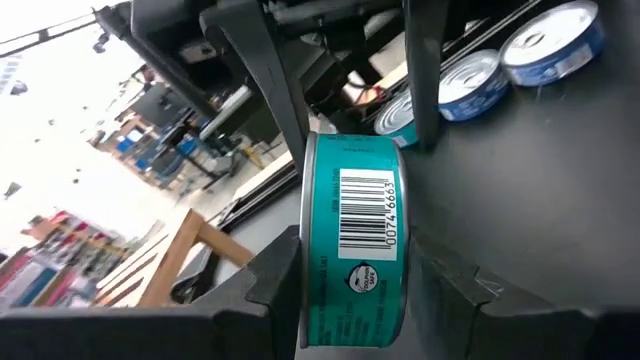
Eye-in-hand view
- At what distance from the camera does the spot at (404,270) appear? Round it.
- 9 centimeters.
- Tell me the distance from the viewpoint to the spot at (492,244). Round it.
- 26 centimeters.
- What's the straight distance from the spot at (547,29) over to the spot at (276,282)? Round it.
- 41 centimeters.
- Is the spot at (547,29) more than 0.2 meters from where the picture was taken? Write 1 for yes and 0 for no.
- 1
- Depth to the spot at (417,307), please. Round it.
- 9 centimeters.
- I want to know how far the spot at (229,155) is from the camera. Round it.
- 455 centimeters.
